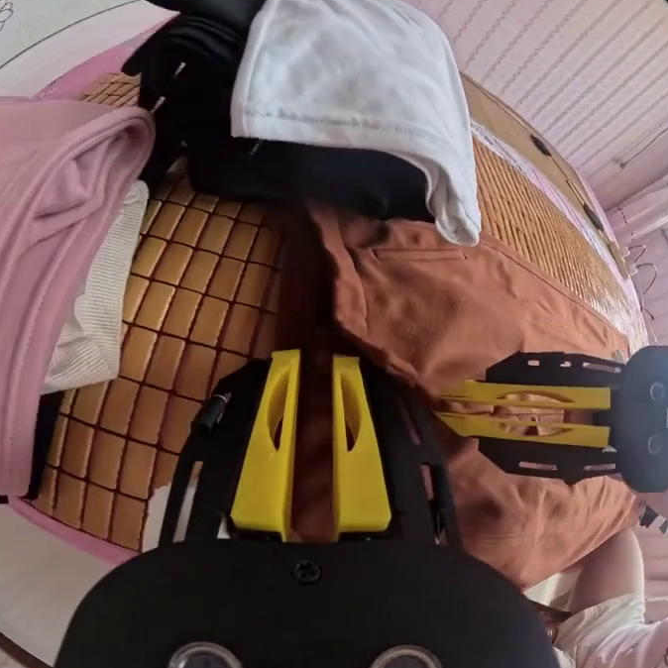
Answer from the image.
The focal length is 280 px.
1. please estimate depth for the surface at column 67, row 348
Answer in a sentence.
The camera's distance to the surface at column 67, row 348 comes out to 12.3 centimeters.
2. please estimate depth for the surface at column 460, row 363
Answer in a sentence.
The camera's distance to the surface at column 460, row 363 comes out to 23.3 centimeters.
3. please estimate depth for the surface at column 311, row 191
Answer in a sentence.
The camera's distance to the surface at column 311, row 191 comes out to 19.6 centimeters.
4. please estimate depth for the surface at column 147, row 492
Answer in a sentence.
The camera's distance to the surface at column 147, row 492 comes out to 13.9 centimeters.
